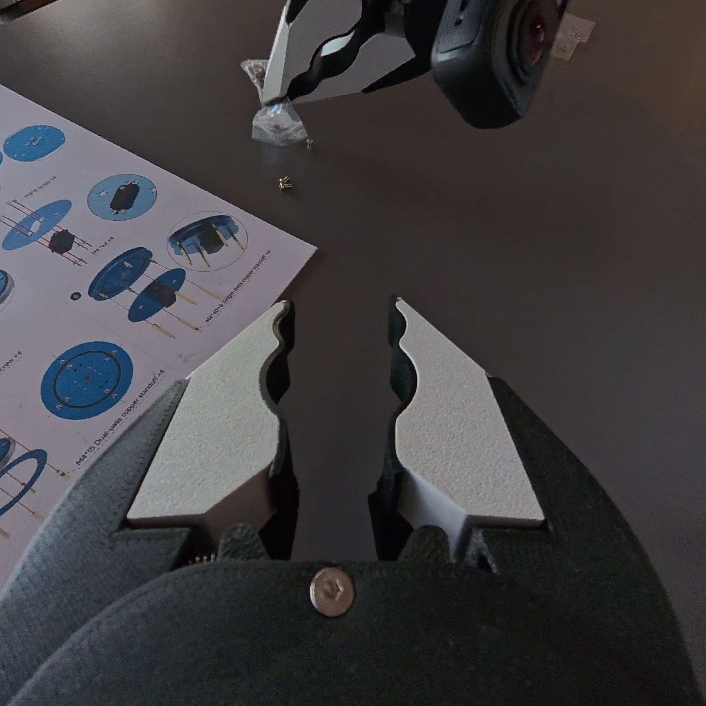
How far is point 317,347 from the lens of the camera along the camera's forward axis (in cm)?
19.3

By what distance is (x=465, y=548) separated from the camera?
67 mm

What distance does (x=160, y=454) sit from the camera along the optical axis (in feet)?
0.24

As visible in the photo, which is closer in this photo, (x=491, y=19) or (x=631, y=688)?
(x=631, y=688)

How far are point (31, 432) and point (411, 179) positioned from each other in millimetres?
258

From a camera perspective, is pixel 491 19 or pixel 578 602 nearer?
pixel 578 602

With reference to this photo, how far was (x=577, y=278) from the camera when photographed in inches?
9.11

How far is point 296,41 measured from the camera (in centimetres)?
19.1

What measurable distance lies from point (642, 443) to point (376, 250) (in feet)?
0.57

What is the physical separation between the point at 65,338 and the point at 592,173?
14.23 inches

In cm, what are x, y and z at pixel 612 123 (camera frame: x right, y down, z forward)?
(21.6, -19.4, 30.5)

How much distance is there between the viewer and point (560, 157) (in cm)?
28.0

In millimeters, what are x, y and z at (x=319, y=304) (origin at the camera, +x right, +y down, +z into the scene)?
(-20, -28, 204)

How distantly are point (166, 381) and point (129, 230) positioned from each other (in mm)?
102

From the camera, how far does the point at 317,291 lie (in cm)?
20.7

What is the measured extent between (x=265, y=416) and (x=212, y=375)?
0.073ft

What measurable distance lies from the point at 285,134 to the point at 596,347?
0.24 m

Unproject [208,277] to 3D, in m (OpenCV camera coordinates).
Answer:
(-0.083, -0.044, 0.203)

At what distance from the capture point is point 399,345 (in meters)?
0.11

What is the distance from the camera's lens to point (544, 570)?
5.8 centimetres
